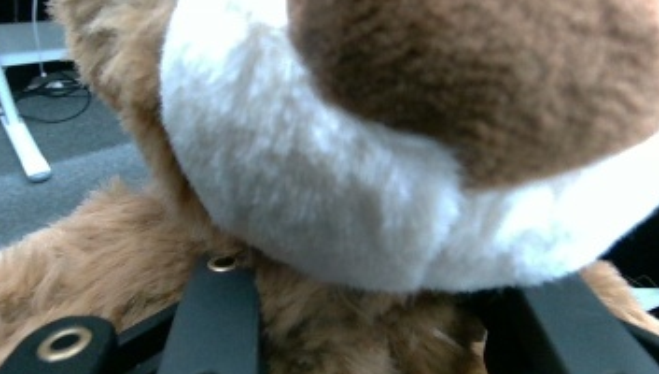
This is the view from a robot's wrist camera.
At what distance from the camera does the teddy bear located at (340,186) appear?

5.5 cm

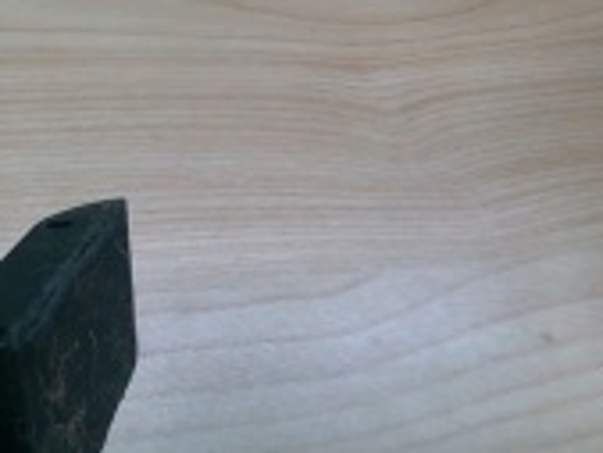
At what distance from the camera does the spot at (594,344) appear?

17.5 cm

